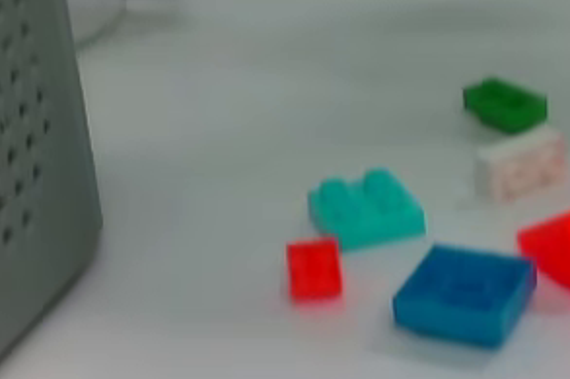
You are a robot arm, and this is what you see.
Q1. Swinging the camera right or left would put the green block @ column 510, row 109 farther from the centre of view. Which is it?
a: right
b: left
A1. b: left

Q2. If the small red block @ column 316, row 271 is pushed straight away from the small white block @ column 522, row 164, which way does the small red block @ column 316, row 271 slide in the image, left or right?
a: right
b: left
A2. b: left

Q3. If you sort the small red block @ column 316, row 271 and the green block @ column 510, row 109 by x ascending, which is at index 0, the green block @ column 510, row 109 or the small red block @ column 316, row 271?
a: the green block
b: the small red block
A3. b: the small red block

